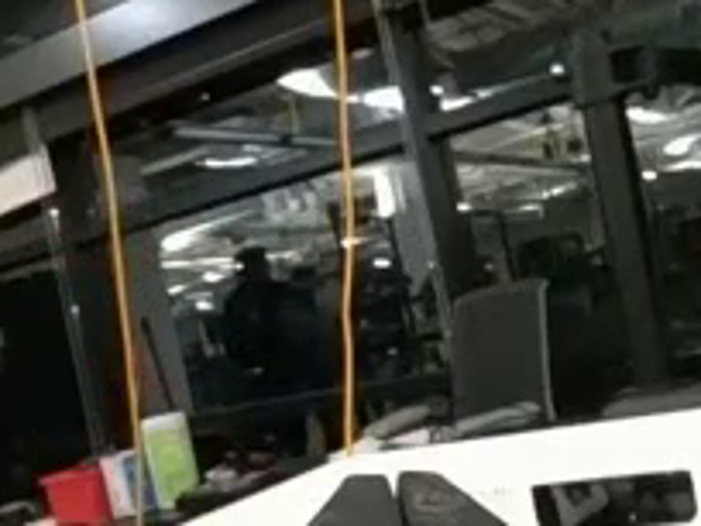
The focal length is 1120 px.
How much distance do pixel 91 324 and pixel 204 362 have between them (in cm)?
41.3

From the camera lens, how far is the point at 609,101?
1.284 m

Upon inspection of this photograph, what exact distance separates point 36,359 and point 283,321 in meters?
0.921

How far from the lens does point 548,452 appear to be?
1.837 ft

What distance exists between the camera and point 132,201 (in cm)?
385.7

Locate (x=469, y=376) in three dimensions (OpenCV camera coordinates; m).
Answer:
(0.295, 0.293, 2.851)

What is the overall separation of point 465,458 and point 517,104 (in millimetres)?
2941

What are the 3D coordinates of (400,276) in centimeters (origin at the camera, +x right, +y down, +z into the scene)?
(14.7, 4.9, 351.9)

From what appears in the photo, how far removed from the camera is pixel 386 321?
139.06 inches

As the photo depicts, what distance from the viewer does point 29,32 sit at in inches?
148.05

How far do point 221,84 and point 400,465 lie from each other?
317.9 cm

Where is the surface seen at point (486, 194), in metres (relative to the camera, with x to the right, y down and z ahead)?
(0.406, -0.203, 3.480)

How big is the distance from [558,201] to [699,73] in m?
2.016

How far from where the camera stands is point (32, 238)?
3825 millimetres

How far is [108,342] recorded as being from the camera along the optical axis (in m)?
3.762

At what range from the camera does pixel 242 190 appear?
147.39 inches

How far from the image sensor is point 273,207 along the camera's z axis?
3.714 meters
